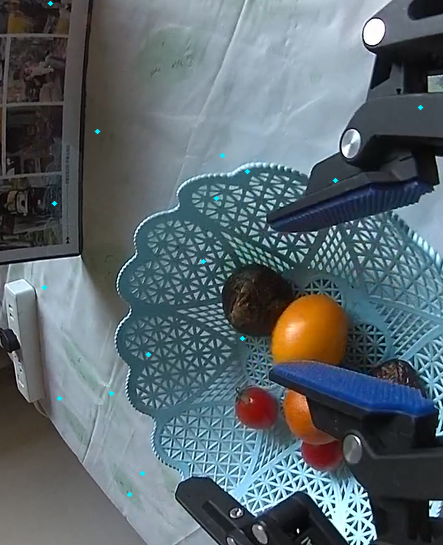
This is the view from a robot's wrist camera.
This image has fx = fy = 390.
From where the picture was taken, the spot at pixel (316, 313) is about 6.9 in away.
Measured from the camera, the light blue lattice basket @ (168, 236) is 8.3 in away.
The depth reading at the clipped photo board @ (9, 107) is 10.7 in.
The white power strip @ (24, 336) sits 18.2 in from the camera.
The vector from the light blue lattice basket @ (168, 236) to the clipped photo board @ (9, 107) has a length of 8.0 in.
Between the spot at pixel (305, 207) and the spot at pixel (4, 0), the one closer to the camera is the spot at pixel (305, 207).
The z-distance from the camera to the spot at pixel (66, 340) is 16.5 in.
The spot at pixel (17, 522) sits 22.7 in from the camera.
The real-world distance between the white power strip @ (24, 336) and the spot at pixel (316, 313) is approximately 16.7 in.
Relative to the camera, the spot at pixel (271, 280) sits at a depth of 8.0 in.
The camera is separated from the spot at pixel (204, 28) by 8.4 in.
